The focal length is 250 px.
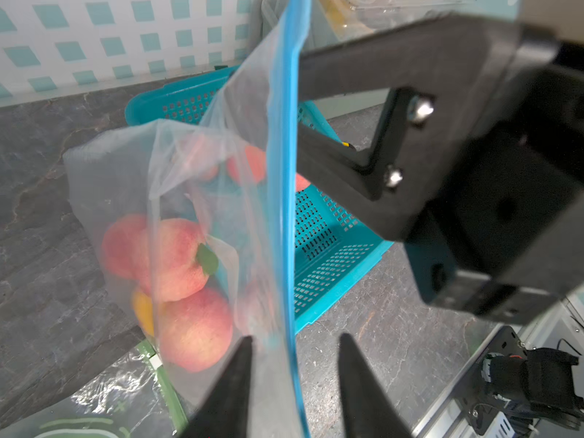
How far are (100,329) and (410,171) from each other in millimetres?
404

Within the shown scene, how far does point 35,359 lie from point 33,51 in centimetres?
41.2

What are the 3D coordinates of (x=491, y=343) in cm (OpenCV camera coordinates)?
(38.1, 22.2, 47.0)

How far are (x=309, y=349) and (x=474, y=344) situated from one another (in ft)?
1.08

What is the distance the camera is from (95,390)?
301 millimetres

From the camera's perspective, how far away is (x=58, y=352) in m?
0.30

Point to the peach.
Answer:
[176, 261]

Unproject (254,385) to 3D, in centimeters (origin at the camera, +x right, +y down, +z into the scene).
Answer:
(-1.5, 6.1, 9.8)

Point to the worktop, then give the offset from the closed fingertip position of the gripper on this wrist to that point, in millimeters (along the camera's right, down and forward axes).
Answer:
(17, 227), offset (-369, -37, 236)

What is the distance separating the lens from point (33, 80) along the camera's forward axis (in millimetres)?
401

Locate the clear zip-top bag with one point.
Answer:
(119, 171)

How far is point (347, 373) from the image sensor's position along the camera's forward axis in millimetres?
77

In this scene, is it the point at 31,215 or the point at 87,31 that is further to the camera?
the point at 87,31

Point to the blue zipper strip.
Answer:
(284, 189)

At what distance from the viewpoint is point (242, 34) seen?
52.7cm

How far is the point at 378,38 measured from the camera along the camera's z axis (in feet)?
0.21

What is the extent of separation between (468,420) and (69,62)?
0.86 m

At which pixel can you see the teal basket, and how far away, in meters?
(332, 265), 0.384 meters

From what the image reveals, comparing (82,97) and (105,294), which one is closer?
(105,294)

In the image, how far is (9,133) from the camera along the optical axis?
366 mm

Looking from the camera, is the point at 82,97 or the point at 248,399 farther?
the point at 82,97

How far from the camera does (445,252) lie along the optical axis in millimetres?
72
